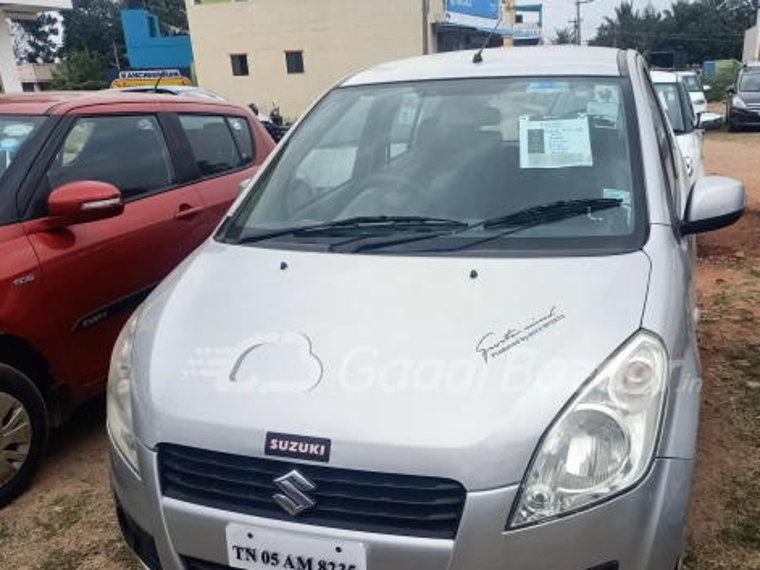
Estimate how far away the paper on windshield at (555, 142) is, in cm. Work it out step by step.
Edge pixels: (519, 142), (590, 142)
Physical size ~ 26.2 cm
Size in pixels = 590 - 519 = 71 px
Focal length ~ 760 px
Depth = focal length * physical size / size in pixels = 760 * 26.2 / 71 = 280.5 cm
